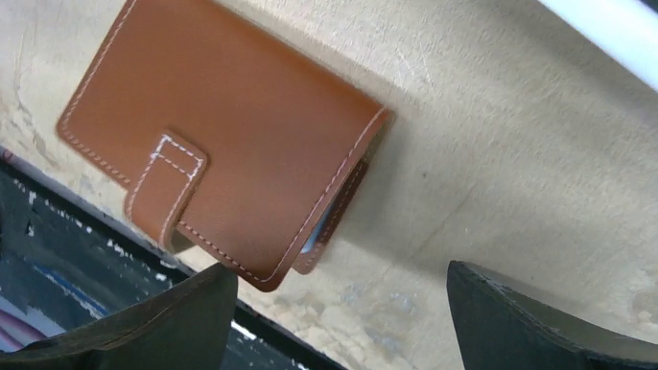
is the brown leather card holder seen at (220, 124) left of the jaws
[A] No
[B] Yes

B

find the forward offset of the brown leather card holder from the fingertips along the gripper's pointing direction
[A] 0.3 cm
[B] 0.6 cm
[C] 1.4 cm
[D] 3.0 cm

D

